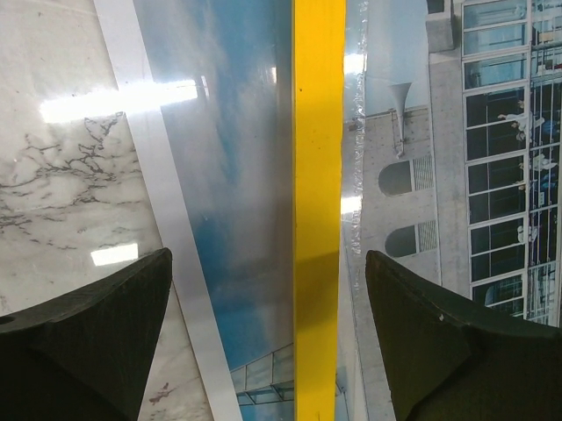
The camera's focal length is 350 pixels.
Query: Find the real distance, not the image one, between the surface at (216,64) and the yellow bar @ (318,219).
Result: 80 mm
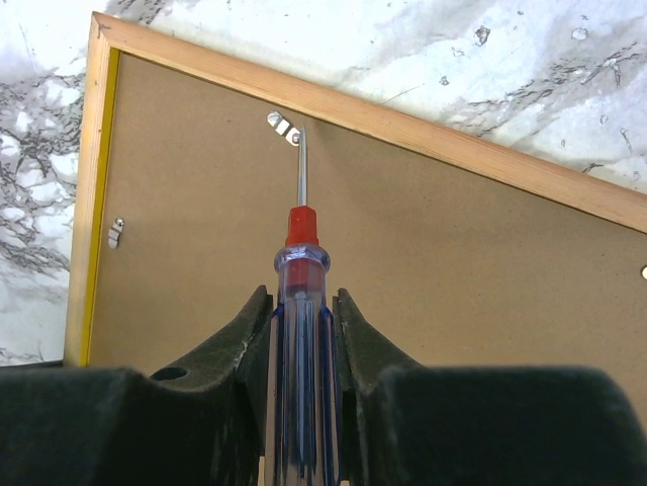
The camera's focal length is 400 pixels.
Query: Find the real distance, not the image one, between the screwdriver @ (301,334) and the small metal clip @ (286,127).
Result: 135 mm
